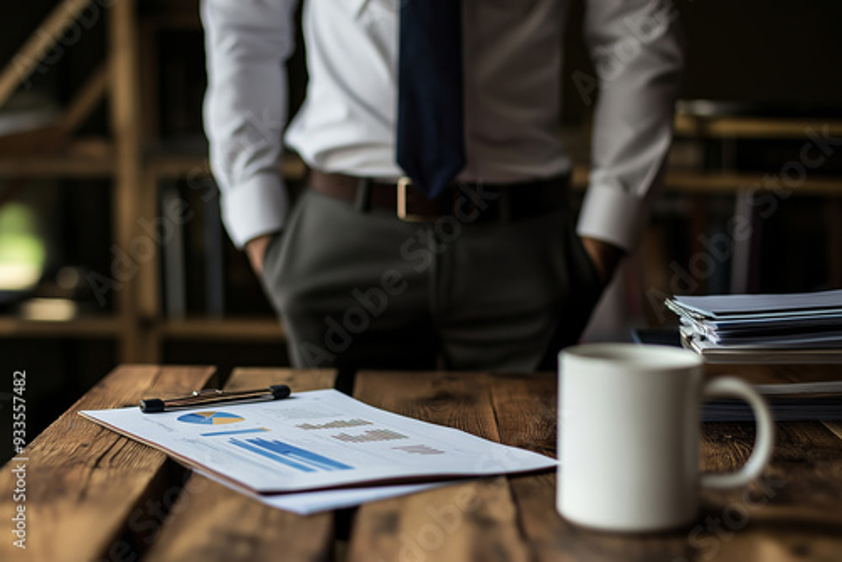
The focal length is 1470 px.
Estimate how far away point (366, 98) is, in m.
1.570
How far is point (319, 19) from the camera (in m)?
1.600
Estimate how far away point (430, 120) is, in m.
1.517
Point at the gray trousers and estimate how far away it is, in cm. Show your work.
Position in the image: (428, 288)
Edge pixels: (263, 281), (596, 298)
Span in pixels = sqrt((596 - 263)**2 + (298 - 281)**2) = 333 px
True span ~ 35.4 cm
Depth = focal length * true span / span in pixels = 1470 * 35.4 / 333 = 156.3 cm
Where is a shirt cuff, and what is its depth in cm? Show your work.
Position in the image: (255, 207)
Edge pixels: (229, 234), (280, 179)
Span in pixels = sqrt((280 - 229)**2 + (234 - 179)**2) = 75 px
True span ~ 8.6 cm
Depth = focal length * true span / span in pixels = 1470 * 8.6 / 75 = 168.6 cm
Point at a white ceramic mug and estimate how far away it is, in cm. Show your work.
Position in the image: (640, 436)
Edge pixels: (559, 468), (755, 391)
Span in pixels = sqrt((755 - 559)**2 + (468 - 391)**2) = 211 px
True span ~ 13.3 cm
Depth = focal length * true span / span in pixels = 1470 * 13.3 / 211 = 92.7 cm
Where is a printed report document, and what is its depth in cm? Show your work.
Position in the image: (315, 445)
Edge pixels: (83, 414), (554, 461)
Span in pixels = sqrt((554 - 83)**2 + (461 - 414)**2) = 473 px
True span ~ 34.5 cm
Depth = focal length * true span / span in pixels = 1470 * 34.5 / 473 = 107.2 cm
